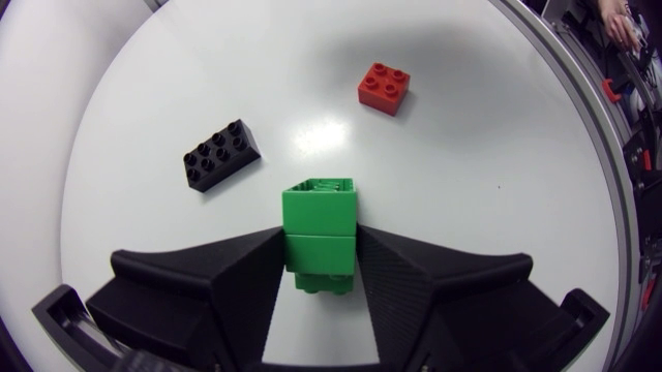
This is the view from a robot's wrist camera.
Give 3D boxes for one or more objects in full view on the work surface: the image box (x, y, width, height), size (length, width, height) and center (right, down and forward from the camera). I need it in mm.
red toy brick: [358, 63, 52, 53]; [33, 33, 22]; [43, -73, 168] mm
black toy brick: [183, 120, 78, 72]; [64, 34, 23]; [-87, -22, 174] mm

